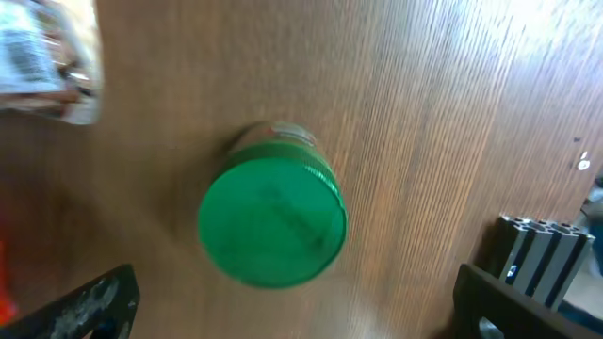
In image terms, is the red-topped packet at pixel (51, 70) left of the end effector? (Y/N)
Y

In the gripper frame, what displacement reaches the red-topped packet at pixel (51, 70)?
12.2 cm to the left; 5.3 cm up; 8.3 cm forward

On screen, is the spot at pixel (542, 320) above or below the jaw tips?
below

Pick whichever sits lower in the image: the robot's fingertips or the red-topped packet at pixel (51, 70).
the robot's fingertips

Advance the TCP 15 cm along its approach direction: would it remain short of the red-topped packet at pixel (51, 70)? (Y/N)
N

